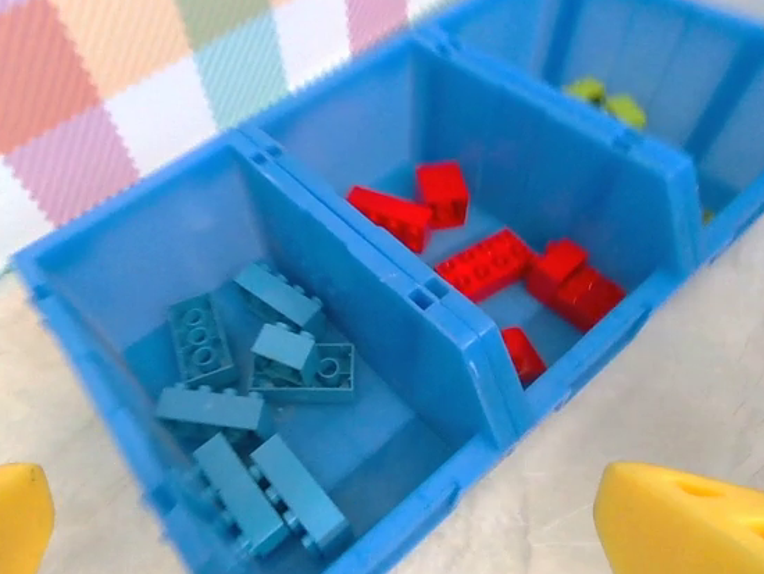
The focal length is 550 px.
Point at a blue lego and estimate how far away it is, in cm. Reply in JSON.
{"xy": [197, 334], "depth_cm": 36.4}
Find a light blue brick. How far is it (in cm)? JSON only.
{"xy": [250, 513], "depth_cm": 28.2}
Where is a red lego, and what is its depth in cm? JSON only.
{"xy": [442, 186], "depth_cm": 39.8}
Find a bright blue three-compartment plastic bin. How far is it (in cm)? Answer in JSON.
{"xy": [460, 89], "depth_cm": 36.7}
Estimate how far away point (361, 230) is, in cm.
28.2
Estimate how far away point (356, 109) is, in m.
0.38
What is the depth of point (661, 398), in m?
0.33
